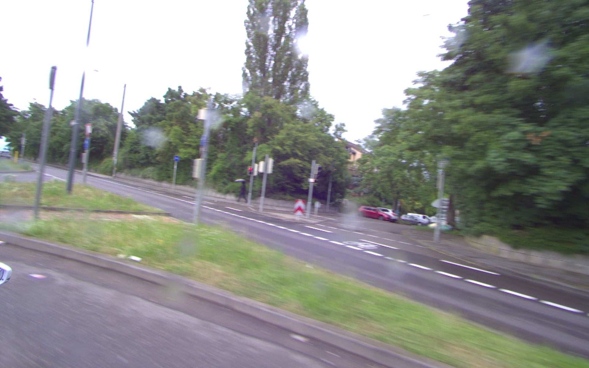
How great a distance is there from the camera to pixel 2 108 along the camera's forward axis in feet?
127

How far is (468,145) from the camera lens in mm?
10591

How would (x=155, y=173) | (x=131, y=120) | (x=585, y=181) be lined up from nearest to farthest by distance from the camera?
(x=585, y=181), (x=155, y=173), (x=131, y=120)

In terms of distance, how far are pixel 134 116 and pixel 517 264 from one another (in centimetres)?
3752

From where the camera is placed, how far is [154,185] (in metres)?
32.8

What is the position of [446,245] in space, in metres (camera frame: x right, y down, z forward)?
(6.27, 2.14, 12.57)

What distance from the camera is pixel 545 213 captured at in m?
10.7

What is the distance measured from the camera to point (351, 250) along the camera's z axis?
908cm

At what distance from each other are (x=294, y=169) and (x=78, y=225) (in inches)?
797

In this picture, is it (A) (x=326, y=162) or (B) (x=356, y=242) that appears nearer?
(B) (x=356, y=242)

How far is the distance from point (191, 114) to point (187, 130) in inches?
132

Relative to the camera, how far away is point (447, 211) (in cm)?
2215

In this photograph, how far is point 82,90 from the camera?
11493 millimetres

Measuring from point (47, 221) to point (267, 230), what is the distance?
6.22 m

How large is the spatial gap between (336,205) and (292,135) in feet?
29.1

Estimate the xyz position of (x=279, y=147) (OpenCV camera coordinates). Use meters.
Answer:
(-1.39, -3.77, 26.40)

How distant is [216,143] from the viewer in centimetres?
3024

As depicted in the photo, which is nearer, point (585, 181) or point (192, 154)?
point (585, 181)

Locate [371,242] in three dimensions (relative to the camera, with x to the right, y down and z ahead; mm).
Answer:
(2871, 1828, 11556)

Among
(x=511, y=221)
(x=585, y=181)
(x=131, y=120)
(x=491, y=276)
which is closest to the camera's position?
(x=491, y=276)

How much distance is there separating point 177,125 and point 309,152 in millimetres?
12764

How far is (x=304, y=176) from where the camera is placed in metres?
24.8

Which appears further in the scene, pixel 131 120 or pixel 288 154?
pixel 131 120
